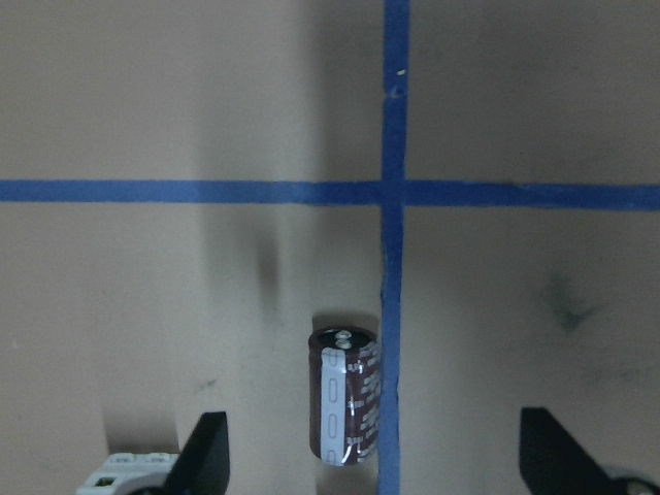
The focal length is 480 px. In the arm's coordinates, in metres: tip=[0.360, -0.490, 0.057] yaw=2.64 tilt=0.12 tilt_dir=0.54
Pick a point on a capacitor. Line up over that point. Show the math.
Capacitor: at (345, 396)
Spot straight below the gripper: (368, 369)
Gap right in the image ≈ -0.009 m
Gap up in the image ≈ -0.010 m
Image right, in the arm's axes = (cos(yaw), sin(yaw)) = (cos(2.64), sin(2.64)) = (-0.877, 0.481)
Image up, in the arm's axes = (-sin(yaw), cos(yaw)) = (-0.481, -0.877)
Move = gap right * image right + gap up * image up = -0.009 * (-0.877, 0.481) + (-0.010) * (-0.481, -0.877) = (0.013, 0.004) m
Target = tip + move = (0.360, -0.490) + (0.013, 0.004) = (0.373, -0.486) m
Distance to move = sqrt(0.013^2 + 0.004^2) = 0.014 m
Lined up already (within 0.02 m)? 0.014 < 0.02, so yes
